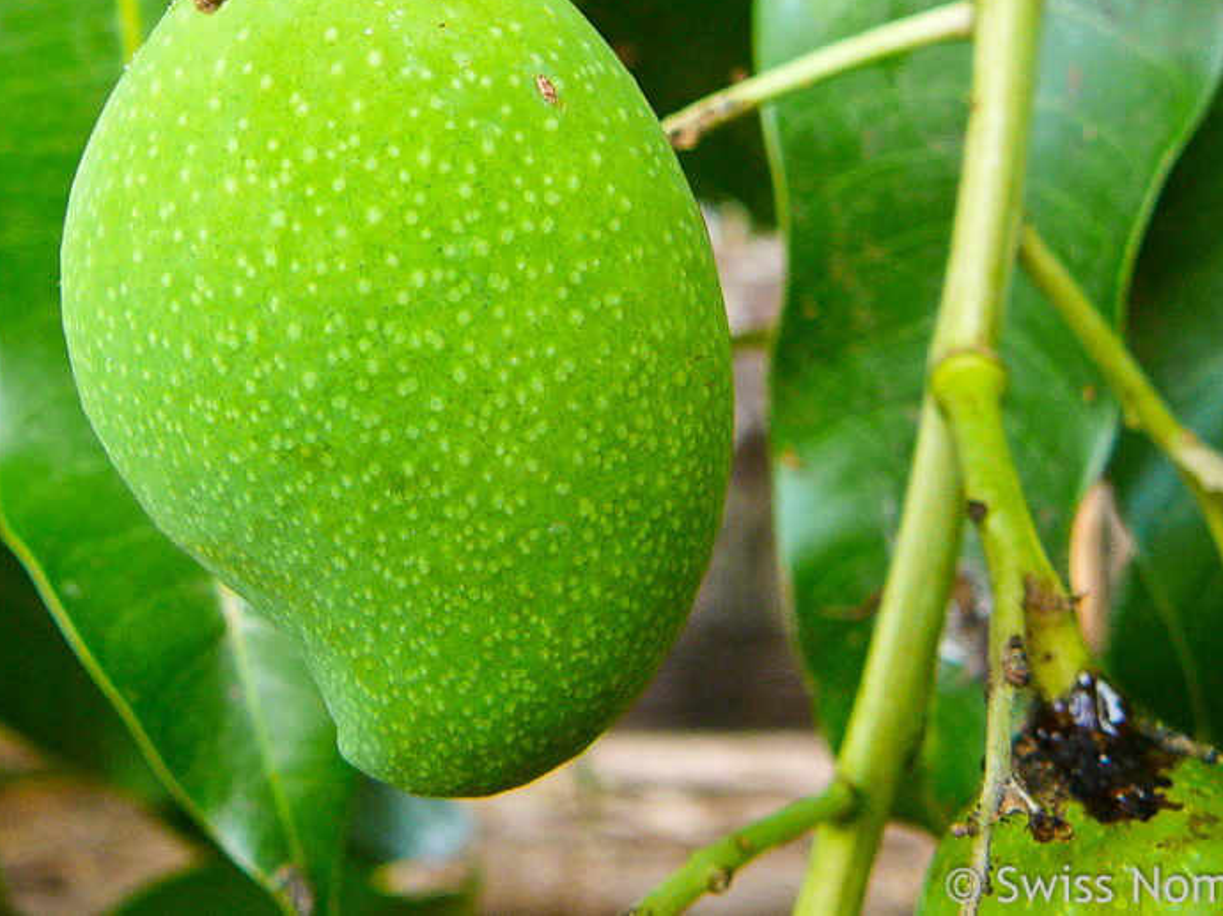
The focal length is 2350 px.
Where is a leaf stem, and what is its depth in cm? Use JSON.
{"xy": [819, 68], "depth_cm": 31.6}
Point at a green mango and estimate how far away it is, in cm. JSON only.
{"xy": [412, 339], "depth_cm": 24.4}
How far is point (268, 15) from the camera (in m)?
0.25
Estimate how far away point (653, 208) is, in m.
0.26
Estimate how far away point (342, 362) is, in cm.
24.4
